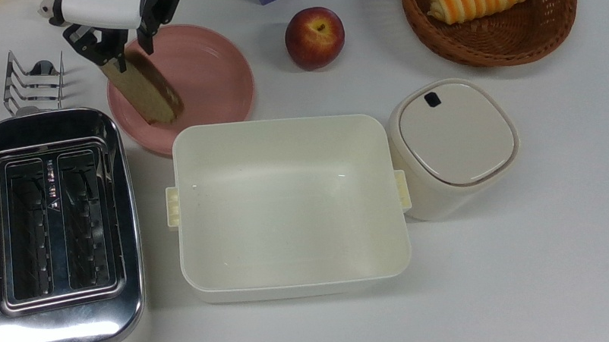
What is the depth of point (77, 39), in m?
0.658
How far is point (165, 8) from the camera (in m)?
0.715
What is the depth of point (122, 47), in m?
0.710
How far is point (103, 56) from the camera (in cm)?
69.9
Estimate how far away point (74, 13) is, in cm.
54.6
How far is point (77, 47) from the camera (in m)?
0.659
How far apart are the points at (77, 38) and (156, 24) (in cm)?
9.9
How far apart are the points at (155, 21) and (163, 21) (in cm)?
2.3
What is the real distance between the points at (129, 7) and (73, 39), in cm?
13.4
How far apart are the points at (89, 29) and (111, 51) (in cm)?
5.6
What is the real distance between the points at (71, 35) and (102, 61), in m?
0.054
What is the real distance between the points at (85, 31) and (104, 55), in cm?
4.7
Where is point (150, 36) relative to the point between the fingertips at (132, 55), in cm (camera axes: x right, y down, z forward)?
2.3, -1.9, -3.0
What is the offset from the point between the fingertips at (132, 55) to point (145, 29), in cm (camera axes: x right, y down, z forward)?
1.8, -2.5, -3.6
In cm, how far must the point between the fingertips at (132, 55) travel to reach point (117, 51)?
5.5
